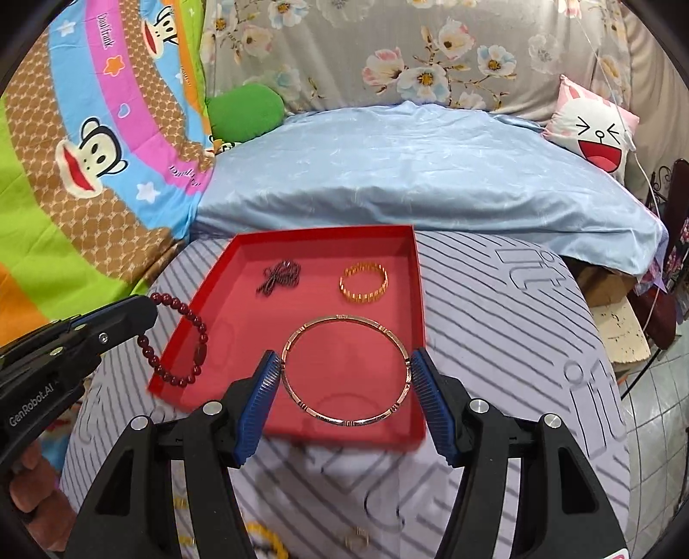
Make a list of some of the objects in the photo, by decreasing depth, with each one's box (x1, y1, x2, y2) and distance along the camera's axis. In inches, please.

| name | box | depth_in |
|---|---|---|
| green pillow | [207, 83, 285, 142] | 33.2 |
| light blue bed sheet | [192, 102, 667, 276] | 18.4 |
| red tray | [149, 226, 425, 452] | 9.3 |

